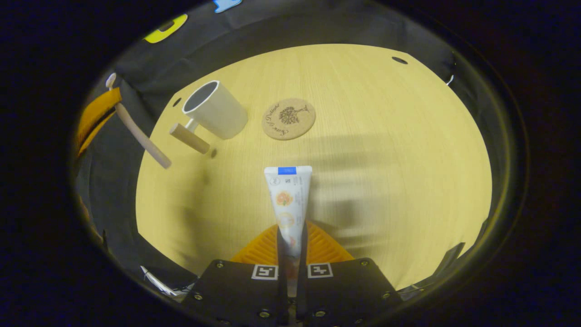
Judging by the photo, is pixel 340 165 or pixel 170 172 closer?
pixel 340 165

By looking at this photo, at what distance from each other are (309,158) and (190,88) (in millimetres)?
645

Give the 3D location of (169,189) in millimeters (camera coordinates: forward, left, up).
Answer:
(277, 280, -32)

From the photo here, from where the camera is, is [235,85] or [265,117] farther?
[235,85]

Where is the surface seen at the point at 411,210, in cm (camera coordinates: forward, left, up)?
(14.8, -17.2, -5.1)

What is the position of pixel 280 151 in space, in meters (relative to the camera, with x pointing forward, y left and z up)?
(0.224, 0.008, 0.045)

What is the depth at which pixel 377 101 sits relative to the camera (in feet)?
0.664

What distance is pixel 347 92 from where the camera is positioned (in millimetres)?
224

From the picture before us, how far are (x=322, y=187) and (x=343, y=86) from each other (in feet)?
0.759

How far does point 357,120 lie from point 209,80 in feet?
1.843

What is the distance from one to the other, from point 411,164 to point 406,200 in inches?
2.42

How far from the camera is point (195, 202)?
0.242m

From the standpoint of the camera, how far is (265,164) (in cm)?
22.4

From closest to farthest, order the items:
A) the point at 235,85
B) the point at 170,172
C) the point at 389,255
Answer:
1. the point at 389,255
2. the point at 170,172
3. the point at 235,85

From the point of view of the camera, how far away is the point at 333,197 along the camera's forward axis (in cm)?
18.5

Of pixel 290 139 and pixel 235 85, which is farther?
pixel 235 85

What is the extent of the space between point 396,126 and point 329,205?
18.2 centimetres

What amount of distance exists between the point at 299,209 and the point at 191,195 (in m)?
0.236

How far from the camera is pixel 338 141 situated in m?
0.204

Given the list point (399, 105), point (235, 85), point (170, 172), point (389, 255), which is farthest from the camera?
point (235, 85)

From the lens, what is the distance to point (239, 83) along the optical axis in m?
0.322

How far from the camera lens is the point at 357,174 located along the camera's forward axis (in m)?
0.184

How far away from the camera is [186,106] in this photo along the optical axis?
18.5 centimetres
